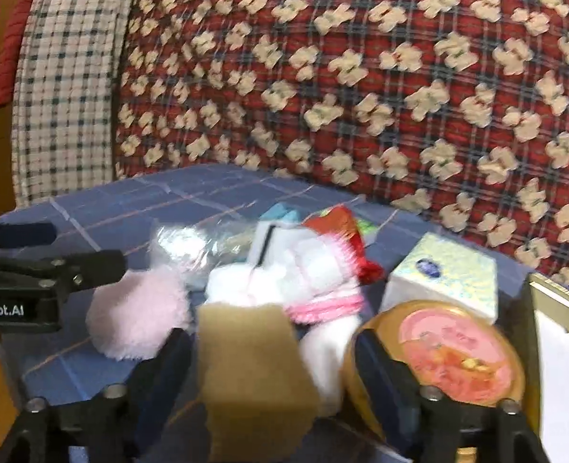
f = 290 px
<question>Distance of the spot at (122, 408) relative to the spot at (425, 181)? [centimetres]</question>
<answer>54.4</answer>
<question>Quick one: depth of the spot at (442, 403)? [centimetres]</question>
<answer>6.4</answer>
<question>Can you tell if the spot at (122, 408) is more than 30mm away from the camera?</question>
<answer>yes</answer>
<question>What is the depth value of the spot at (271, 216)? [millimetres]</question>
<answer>362</answer>
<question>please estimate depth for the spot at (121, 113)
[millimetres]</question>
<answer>837</answer>
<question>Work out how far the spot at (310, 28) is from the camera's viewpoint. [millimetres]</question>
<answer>483</answer>
